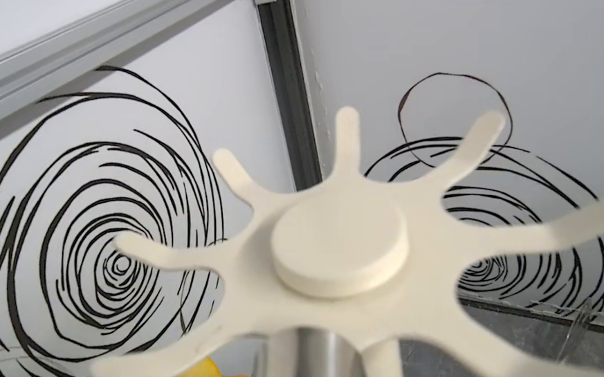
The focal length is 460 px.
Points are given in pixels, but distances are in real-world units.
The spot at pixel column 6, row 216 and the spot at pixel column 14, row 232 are 1.3 centimeters apart.
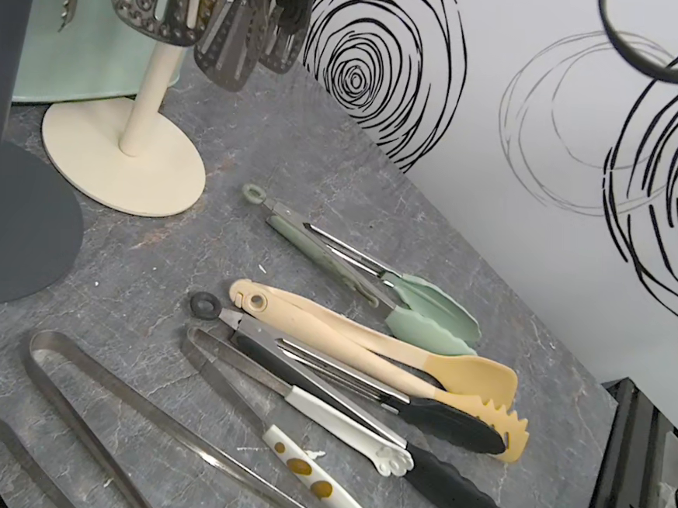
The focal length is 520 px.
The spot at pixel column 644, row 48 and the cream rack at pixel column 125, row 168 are 55.6 centimeters apart.
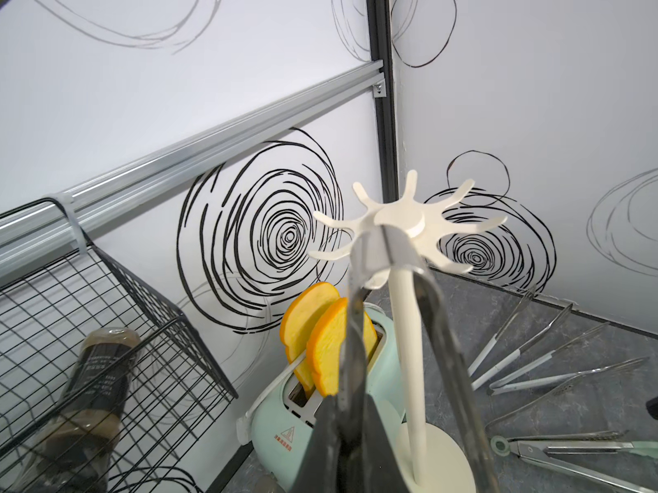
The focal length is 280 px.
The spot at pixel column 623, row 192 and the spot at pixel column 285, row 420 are 59.1 centimeters apart.
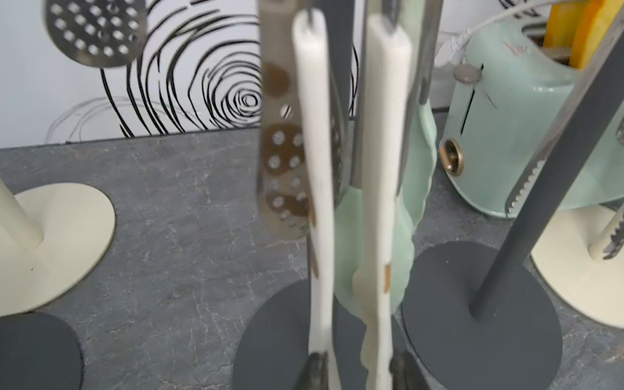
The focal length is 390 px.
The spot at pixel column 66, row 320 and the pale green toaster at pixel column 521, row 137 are 41.7 centimeters apart.
